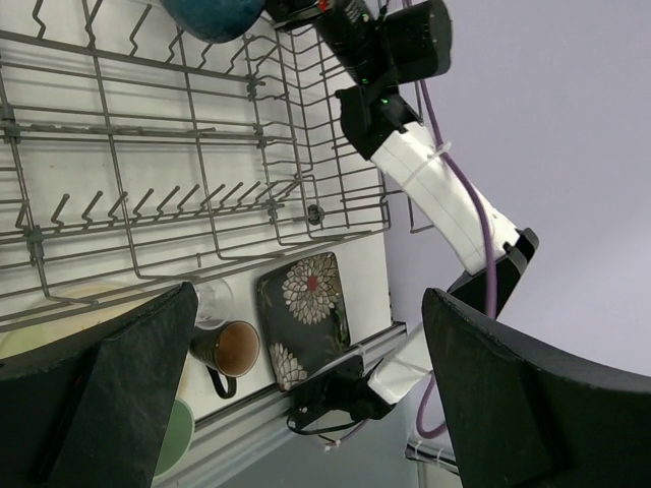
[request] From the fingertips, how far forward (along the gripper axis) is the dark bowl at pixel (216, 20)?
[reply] around 11.4 in
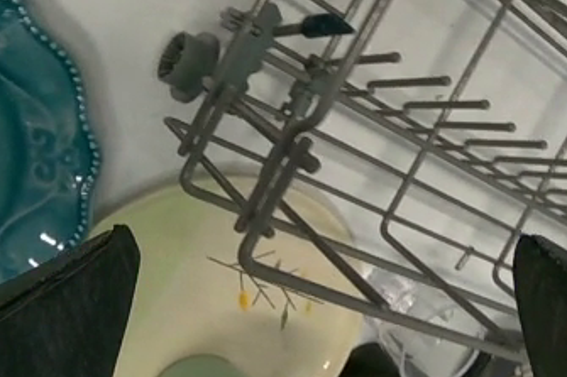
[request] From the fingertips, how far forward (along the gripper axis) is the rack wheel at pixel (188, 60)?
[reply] around 5.8 in
